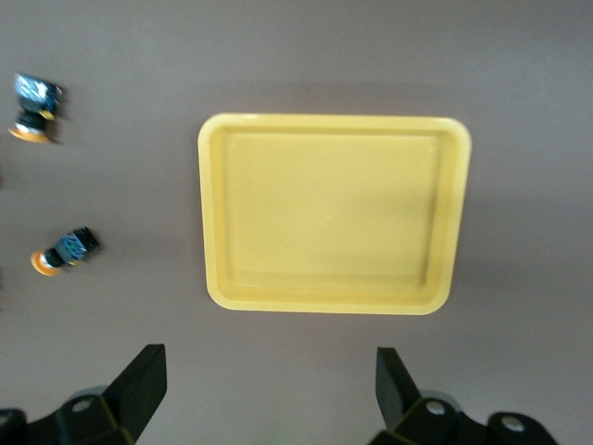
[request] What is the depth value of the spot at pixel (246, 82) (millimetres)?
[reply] 444 mm
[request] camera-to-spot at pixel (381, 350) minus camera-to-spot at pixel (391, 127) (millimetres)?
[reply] -286 mm
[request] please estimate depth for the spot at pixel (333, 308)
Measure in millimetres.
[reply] 503 mm
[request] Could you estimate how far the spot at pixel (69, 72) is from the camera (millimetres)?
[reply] 450 mm
